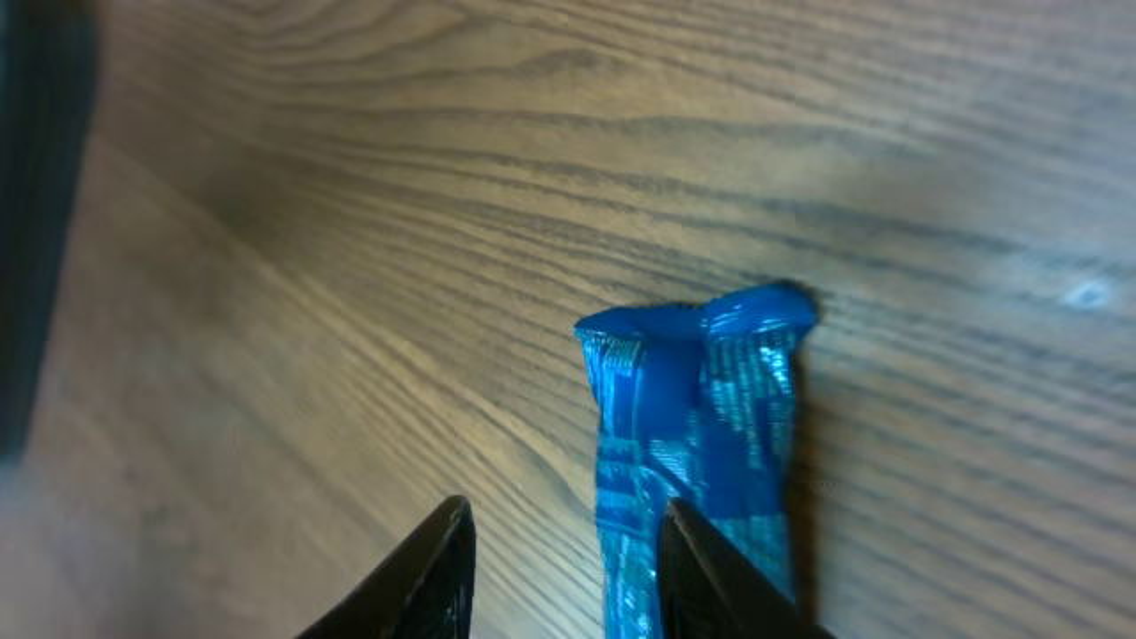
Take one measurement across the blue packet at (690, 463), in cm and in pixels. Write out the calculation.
True size ≈ 4.8 cm
Edge pixels: (597, 473), (789, 454)
Apparent size = √((789 − 597)² + (473 − 454)²) = 193 px
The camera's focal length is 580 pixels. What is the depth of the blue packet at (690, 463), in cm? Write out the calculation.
Distance from the camera = focal length × true size / apparent size = 580 × 4.8 / 193 = 14.4 cm
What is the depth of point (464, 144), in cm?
20.5
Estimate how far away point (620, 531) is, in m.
0.144
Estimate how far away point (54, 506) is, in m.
0.379
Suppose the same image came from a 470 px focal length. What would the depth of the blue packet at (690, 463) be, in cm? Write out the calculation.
Distance from the camera = focal length × true size / apparent size = 470 × 4.8 / 193 = 11.7 cm
